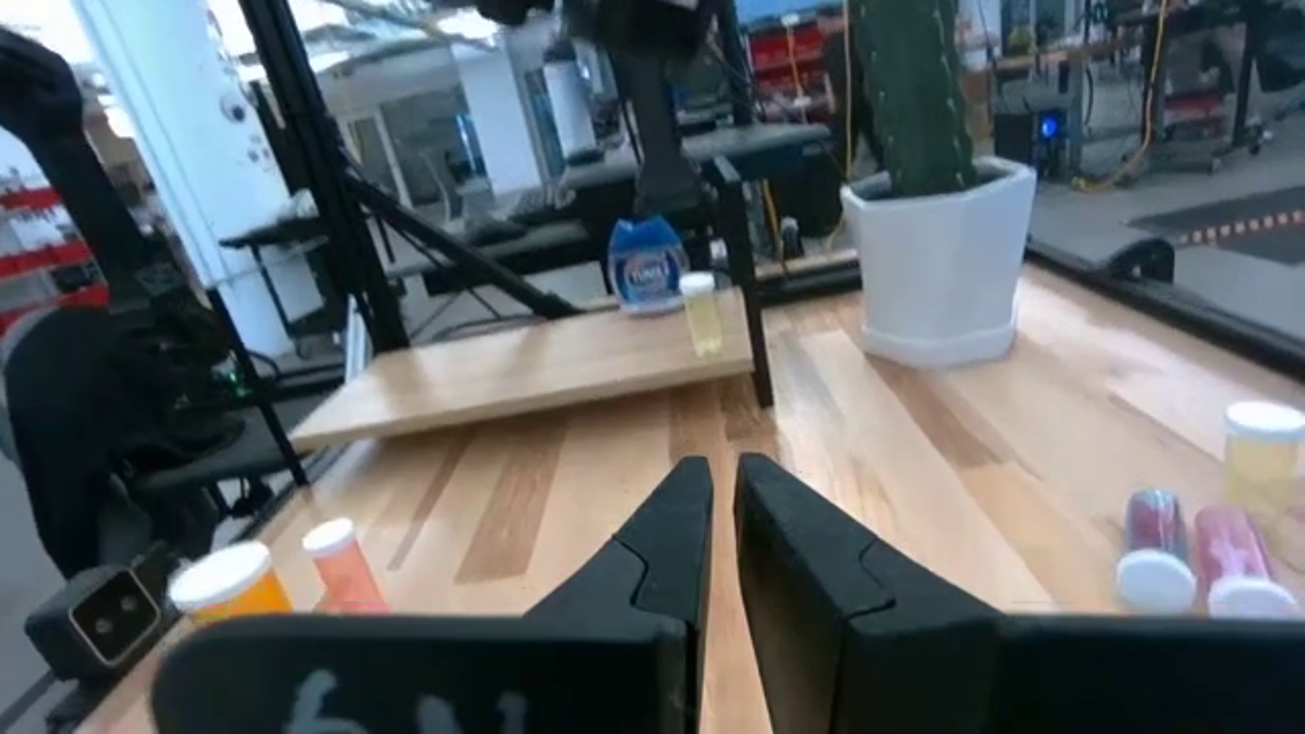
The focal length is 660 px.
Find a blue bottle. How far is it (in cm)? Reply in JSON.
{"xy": [645, 247], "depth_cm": 68.1}
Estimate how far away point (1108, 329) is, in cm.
56.2
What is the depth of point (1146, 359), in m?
0.503
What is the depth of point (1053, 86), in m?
4.037
